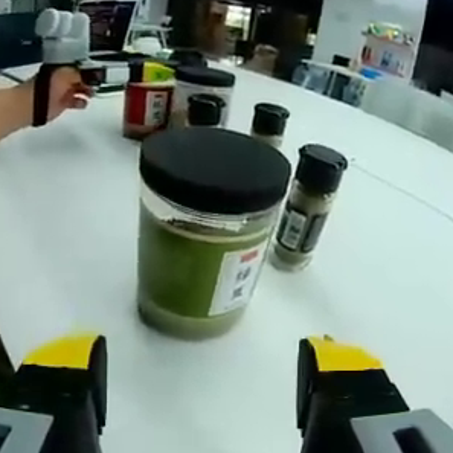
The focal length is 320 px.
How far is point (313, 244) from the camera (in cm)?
26.2
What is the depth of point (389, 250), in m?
0.322
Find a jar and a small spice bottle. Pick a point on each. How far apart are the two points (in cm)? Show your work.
Jar: at (215, 183), depth ≈ 14.7 cm
Small spice bottle: at (321, 168), depth ≈ 22.8 cm
Gap across the image ≈ 8.3 cm
Depth gap = 22.8 - 14.7 = 8.1 cm
Total distance = √(gap across the image² + depth gap²) = √(8.3² + 8.1²) = 11.6 cm
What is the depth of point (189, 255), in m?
0.162
